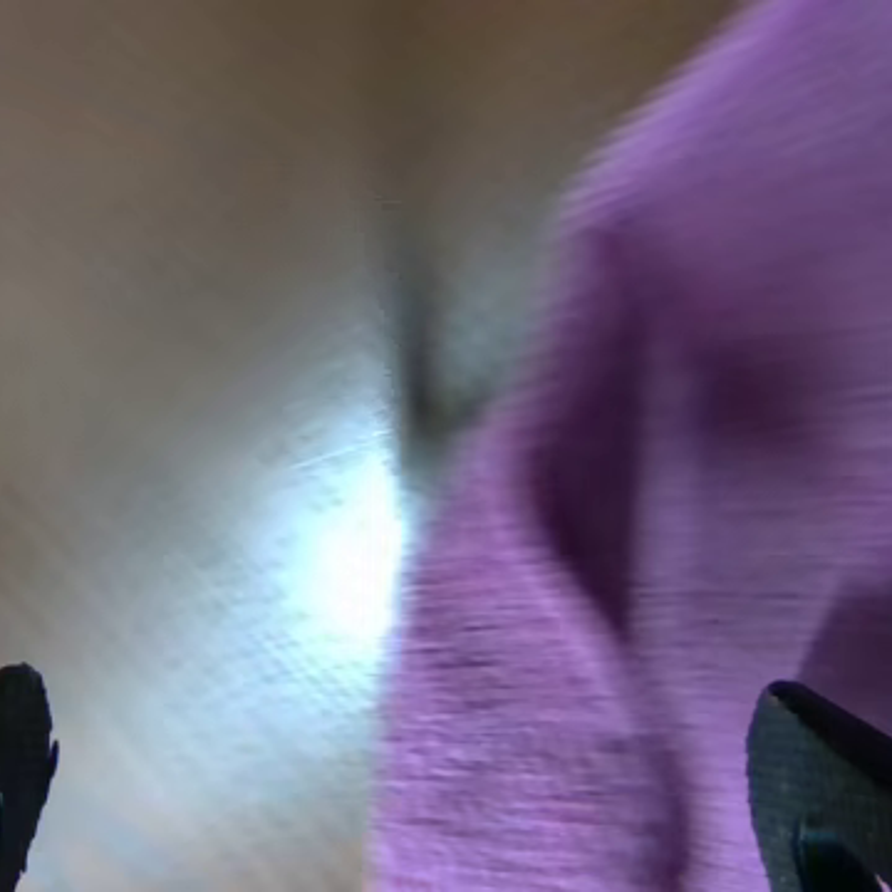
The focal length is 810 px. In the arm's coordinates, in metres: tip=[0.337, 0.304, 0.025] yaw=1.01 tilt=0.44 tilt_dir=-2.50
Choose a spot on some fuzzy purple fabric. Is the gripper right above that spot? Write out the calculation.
Fuzzy purple fabric: pixel (828, 462)
Where the gripper would land: (480, 614)
Error right in the picture ≈ 0.044 m
Error up in the picture ≈ 0.031 m
Picture right, in the arm's axes = (cos(yaw), sin(yaw)) = (cos(1.01), sin(1.01)) = (0.532, 0.847)
Picture up, in the arm's axes = (-sin(yaw), cos(yaw)) = (-0.847, 0.532)
Move = error right × picture right + error up × picture up = 0.044 × (0.532, 0.847) + 0.031 × (-0.847, 0.532) = (-0.003, 0.054) m
New position = tip + move = (0.337, 0.304) + (-0.003, 0.054) = (0.334, 0.358) m
Distance to move = √((-0.003)² + 0.054²) = 0.054 m
Lined up (within 0.02 m)? 0.054 ≥ 0.02, so no
